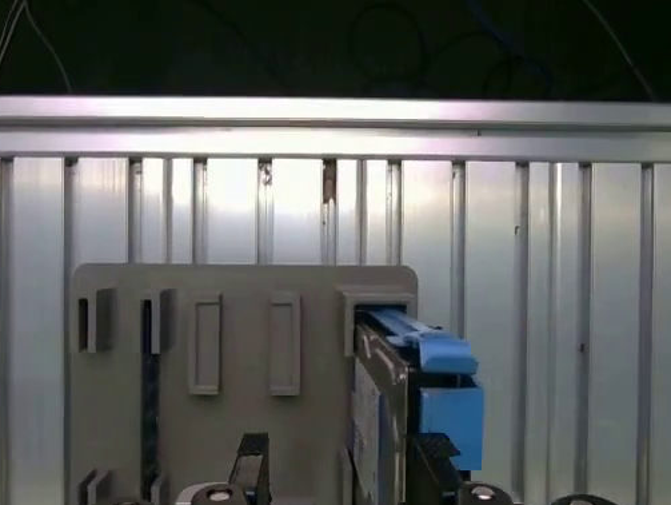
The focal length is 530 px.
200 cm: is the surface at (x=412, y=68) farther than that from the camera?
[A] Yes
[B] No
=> B
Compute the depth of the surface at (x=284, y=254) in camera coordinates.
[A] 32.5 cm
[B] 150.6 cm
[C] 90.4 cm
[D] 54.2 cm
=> A
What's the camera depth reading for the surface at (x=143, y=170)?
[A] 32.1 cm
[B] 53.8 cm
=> A
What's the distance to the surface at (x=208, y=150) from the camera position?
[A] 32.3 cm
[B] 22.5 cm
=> A
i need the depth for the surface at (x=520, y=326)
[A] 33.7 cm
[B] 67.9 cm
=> A
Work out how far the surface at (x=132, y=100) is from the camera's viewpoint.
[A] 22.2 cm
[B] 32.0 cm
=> B
